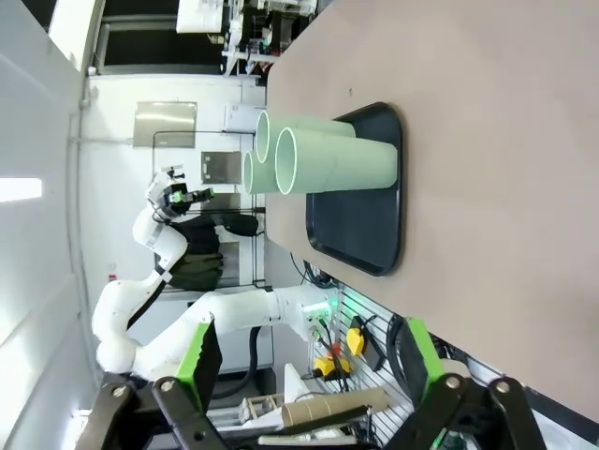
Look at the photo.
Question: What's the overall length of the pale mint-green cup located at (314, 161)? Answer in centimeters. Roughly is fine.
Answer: Roughly 17 cm

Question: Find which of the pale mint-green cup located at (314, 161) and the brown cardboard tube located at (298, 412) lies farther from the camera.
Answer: The brown cardboard tube

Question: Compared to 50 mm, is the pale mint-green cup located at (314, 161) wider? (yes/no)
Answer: Yes

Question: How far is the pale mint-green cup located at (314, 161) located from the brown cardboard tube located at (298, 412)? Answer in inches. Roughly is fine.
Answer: Roughly 21 in

